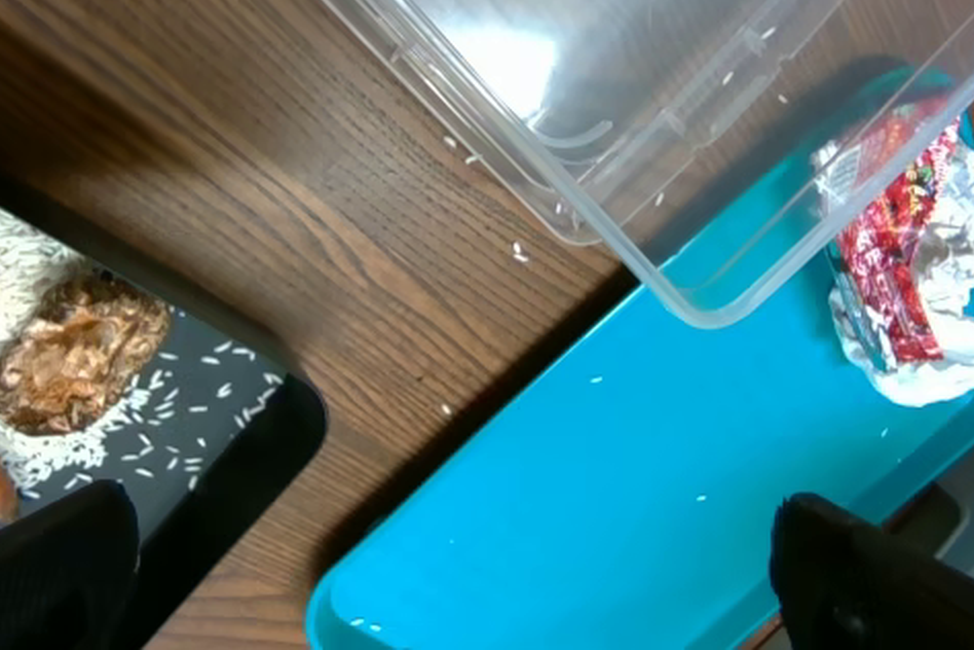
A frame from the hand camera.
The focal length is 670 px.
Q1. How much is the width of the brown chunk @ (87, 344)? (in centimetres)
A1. About 3.6 cm

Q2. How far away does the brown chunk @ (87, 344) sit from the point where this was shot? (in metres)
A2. About 0.218 m

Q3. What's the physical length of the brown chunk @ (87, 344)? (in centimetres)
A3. About 6.4 cm

